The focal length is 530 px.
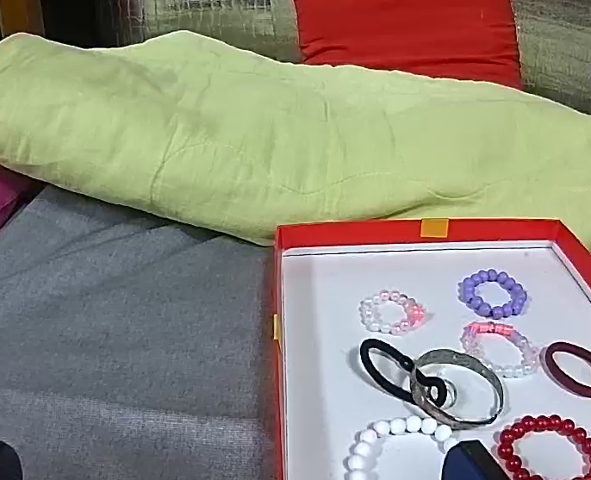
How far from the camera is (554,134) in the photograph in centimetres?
52.3

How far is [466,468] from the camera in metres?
0.10

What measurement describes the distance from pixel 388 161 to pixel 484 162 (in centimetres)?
10.0

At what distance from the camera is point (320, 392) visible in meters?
0.31

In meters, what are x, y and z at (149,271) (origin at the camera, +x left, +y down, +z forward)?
(0.123, 0.025, 0.435)

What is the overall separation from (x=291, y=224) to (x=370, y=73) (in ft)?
1.30

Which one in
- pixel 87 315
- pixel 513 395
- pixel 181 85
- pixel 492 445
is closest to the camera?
pixel 492 445

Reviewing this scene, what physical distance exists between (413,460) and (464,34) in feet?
2.67

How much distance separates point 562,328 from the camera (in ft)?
1.19

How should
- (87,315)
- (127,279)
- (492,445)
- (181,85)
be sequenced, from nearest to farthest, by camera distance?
(492,445)
(87,315)
(127,279)
(181,85)

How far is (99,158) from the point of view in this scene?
0.44 metres

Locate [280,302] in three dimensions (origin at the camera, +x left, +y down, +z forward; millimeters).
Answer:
(10, 43, 364)

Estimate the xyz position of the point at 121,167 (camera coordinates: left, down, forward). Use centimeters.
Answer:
(15.1, -6.6, 44.4)

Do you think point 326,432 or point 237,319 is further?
point 237,319

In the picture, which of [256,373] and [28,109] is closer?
[256,373]

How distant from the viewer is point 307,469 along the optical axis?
0.861 ft

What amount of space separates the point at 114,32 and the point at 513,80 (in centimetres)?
77.6

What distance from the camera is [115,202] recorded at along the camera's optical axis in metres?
0.47

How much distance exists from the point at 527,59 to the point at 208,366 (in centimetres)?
92.6

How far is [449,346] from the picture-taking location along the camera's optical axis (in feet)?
1.13

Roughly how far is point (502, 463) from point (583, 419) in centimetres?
7.5

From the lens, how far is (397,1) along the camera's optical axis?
0.88 metres

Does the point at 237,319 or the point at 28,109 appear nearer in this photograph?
the point at 237,319
